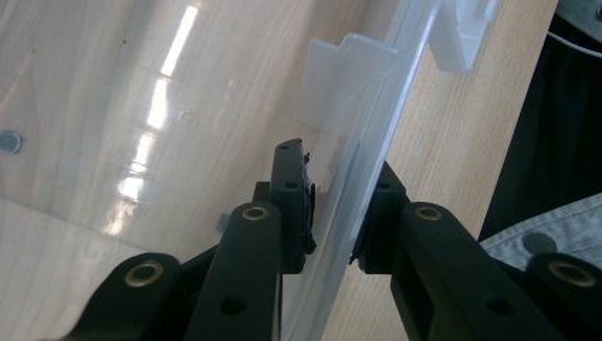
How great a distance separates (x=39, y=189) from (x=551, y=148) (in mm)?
288

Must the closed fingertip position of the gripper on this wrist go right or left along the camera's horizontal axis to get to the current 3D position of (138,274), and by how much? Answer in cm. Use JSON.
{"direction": "left", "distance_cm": 4.0}

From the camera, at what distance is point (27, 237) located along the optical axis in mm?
157

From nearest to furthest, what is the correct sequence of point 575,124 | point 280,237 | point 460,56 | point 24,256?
point 280,237 < point 460,56 < point 24,256 < point 575,124

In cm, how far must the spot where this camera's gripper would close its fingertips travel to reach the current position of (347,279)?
7.5

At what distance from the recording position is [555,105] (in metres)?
0.185

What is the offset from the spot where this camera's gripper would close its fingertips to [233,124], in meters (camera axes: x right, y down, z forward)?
(-0.046, -0.032, 0.051)

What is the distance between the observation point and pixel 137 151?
161mm

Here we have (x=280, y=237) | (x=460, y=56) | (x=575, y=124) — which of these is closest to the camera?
(x=280, y=237)

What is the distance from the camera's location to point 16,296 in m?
0.156

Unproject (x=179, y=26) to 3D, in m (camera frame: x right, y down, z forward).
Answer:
(-0.065, -0.077, 0.164)

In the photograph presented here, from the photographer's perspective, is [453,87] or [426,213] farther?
[453,87]

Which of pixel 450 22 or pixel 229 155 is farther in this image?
pixel 229 155

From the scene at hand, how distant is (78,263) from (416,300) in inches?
6.69

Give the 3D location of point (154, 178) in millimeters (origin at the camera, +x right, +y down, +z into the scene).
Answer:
(-77, 4, 161)

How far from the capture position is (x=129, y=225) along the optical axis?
0.525 ft

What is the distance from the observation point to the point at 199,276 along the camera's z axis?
63 millimetres

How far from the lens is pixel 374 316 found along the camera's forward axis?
167mm

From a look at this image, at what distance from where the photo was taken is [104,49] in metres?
0.162

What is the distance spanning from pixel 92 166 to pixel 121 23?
0.254ft

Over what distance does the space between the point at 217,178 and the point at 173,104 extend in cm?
4.6

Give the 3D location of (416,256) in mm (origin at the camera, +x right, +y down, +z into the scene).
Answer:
(23, 17, 60)

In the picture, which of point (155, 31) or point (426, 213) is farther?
point (155, 31)

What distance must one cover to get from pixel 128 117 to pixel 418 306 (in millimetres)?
161

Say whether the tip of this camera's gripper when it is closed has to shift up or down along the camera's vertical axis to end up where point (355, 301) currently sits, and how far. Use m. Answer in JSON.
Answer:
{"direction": "down", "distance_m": 0.064}

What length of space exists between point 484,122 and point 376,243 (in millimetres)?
137

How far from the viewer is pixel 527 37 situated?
176mm
